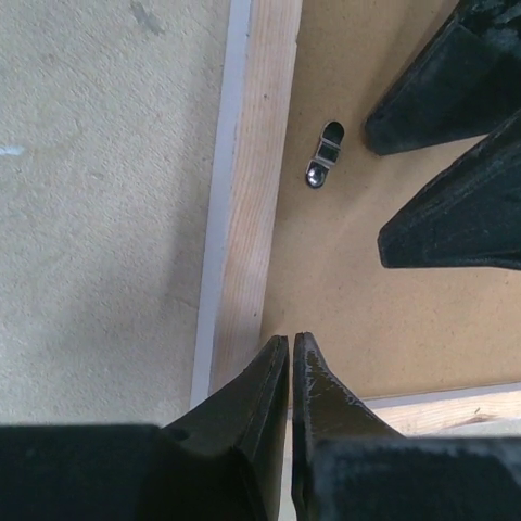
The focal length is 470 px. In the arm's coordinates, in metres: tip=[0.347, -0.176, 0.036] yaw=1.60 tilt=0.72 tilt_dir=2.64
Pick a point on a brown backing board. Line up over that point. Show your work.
Brown backing board: at (420, 330)
Where the gripper would land: (275, 327)
Error right in the image: about 0.063 m
Error up in the image: about -0.011 m
Image right, in the arm's axes = (cos(yaw), sin(yaw)) = (cos(1.60), sin(1.60)) = (-0.029, 1.000)
Image up, in the arm's axes = (-sin(yaw), cos(yaw)) = (-1.000, -0.029)
Move = error right * image right + error up * image up = 0.063 * (-0.029, 1.000) + (-0.011) * (-1.000, -0.029) = (0.009, 0.063) m
New position = tip + move = (0.347, -0.176) + (0.009, 0.063) = (0.356, -0.113) m
Distance to move = sqrt(0.009^2 + 0.063^2) = 0.064 m
Lined up already (within 0.02 m)? 0.064 >= 0.02, so no
